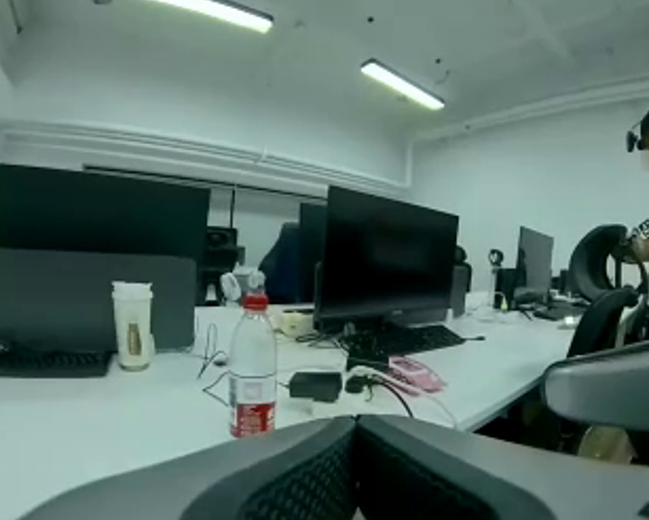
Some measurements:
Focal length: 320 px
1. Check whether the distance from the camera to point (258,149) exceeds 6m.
No
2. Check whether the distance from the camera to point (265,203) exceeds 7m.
No
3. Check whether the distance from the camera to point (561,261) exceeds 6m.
No
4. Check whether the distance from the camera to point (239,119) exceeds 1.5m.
Yes
